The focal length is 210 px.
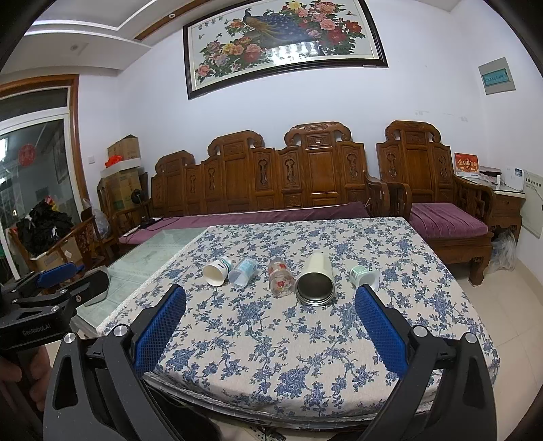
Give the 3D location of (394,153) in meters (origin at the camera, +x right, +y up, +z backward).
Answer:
(0.952, 0.582, -1.332)

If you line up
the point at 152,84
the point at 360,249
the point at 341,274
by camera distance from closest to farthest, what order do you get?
the point at 341,274 → the point at 360,249 → the point at 152,84

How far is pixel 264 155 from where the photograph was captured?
162.8 centimetres

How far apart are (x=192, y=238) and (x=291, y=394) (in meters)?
0.872

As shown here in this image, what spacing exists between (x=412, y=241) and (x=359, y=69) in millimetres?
1463

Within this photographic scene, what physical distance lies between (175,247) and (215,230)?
0.224 meters

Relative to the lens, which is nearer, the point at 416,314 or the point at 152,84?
the point at 416,314

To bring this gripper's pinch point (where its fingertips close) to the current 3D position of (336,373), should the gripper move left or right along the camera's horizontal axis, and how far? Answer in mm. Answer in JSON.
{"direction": "right", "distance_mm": 111}

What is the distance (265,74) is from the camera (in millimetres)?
1407

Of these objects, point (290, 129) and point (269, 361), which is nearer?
point (269, 361)

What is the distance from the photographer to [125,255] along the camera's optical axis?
90.9 cm

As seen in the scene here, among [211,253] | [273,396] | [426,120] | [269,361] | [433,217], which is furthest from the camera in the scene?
[426,120]

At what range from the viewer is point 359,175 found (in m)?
1.442

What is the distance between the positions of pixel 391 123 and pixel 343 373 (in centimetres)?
167.5

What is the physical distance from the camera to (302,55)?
1.276 m

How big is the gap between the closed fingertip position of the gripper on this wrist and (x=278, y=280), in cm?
38.5

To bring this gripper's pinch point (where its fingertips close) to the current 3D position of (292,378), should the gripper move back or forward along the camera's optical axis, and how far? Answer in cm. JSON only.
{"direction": "forward", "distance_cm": 15.9}

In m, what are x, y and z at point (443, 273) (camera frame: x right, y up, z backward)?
(0.490, -0.126, -0.434)

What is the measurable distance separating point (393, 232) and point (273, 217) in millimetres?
880

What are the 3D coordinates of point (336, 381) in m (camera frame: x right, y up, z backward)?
(0.109, -0.251, -0.264)

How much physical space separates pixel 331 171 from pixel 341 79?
78.7 centimetres

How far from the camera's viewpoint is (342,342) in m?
0.341

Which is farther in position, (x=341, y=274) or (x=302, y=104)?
(x=302, y=104)

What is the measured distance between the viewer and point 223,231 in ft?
3.351

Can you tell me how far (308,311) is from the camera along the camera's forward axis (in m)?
0.441

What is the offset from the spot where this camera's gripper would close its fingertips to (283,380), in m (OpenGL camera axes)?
(0.020, -0.220, -0.157)

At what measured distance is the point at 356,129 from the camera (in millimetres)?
1398
